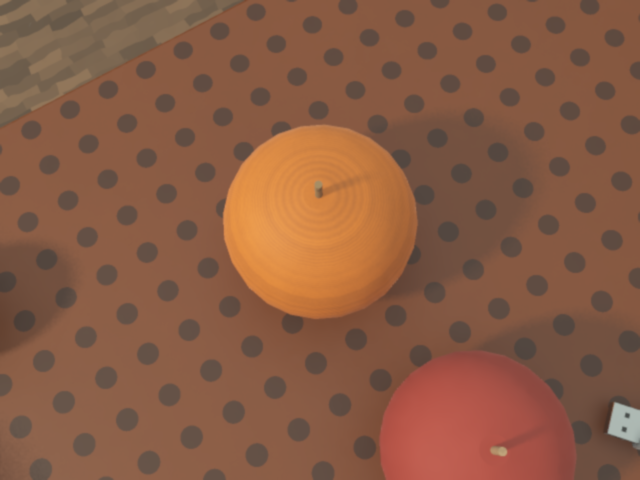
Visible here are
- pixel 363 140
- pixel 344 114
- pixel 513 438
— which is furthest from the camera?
pixel 344 114

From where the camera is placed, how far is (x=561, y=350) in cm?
27.8

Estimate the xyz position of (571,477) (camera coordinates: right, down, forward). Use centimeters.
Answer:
(7.9, 7.5, 22.4)

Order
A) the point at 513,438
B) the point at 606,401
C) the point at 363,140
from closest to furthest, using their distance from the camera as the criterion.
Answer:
the point at 513,438
the point at 363,140
the point at 606,401

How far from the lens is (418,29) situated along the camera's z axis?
0.313m

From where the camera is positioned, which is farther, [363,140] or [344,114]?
[344,114]

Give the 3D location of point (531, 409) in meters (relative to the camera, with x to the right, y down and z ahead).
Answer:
(0.065, 0.052, 0.219)

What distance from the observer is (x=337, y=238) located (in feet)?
0.743

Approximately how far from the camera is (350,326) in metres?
0.281

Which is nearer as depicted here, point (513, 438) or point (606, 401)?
point (513, 438)

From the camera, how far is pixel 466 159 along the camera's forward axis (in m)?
0.298

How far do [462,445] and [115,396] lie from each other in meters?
0.137

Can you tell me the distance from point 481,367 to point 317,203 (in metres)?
0.074

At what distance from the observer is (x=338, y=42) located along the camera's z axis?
31.2 cm

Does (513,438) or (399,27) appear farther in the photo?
(399,27)

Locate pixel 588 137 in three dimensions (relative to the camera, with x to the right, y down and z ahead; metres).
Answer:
(0.113, -0.043, 0.300)

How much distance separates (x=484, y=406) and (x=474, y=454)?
1.5 centimetres

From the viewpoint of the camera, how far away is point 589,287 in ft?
0.932

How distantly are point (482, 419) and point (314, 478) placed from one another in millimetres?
81

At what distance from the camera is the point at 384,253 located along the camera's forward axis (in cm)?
23.4

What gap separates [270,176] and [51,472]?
0.143 m

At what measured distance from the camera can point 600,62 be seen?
30.8cm

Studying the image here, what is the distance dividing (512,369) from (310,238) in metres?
0.078
